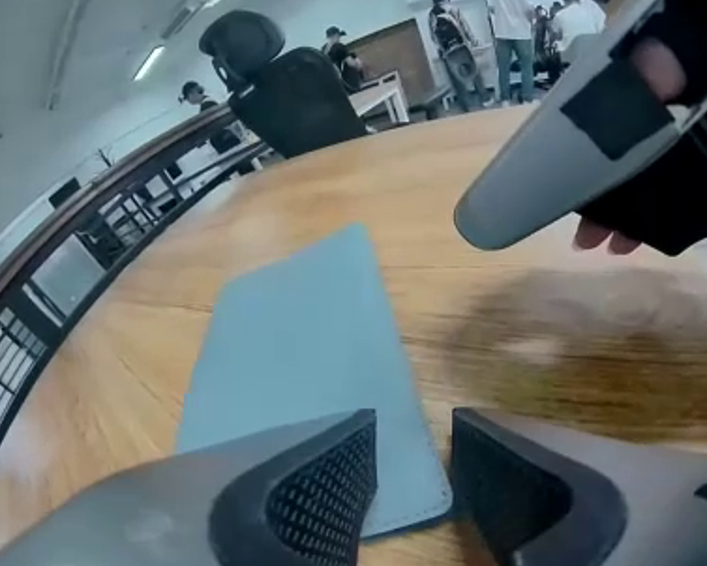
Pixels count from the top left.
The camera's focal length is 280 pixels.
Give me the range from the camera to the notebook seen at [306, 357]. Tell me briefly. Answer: The notebook seen at [306, 357] sits about 16.7 cm away.
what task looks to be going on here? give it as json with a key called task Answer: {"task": "handling a flat light blue item on a wooden table with grippers"}
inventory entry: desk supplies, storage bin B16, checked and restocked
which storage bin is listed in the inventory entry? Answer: bin B16
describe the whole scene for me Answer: a flat light blue item with a stitched-looking edge lies on a wood-grain tabletop, with gripper jaws reaching in from the bottom. at the upper right, a hand in black is by a grey gripper-like piece. behind the table there's a black office chair, and several people are standing around a bright room.
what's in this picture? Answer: a gripper's two dark-padded jaws are over a flat light blue item on a wooden table, with an office-like room and some people in the background.
